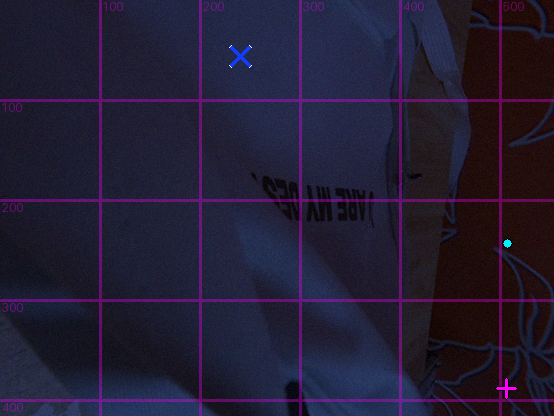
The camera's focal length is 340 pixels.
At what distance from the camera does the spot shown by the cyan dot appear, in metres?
0.571 m.
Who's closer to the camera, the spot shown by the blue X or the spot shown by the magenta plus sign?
The spot shown by the blue X.
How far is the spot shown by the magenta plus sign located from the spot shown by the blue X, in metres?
0.681 m.
